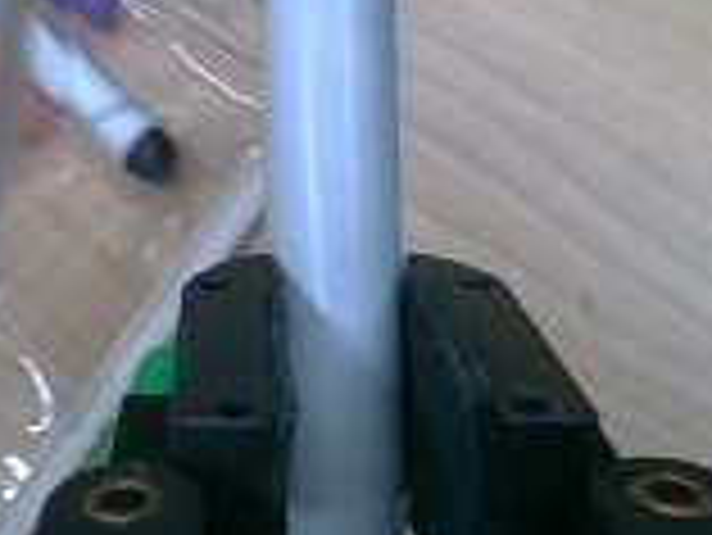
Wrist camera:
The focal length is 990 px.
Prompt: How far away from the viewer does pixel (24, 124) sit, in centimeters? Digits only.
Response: 26.7

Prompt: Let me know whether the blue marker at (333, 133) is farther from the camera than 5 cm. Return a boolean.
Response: True

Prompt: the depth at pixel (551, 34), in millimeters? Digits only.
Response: 275

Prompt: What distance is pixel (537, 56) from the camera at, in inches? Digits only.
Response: 10.7

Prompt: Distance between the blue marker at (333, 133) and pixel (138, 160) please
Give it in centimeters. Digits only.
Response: 15.2

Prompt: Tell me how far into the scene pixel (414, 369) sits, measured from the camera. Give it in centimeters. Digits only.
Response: 10.4

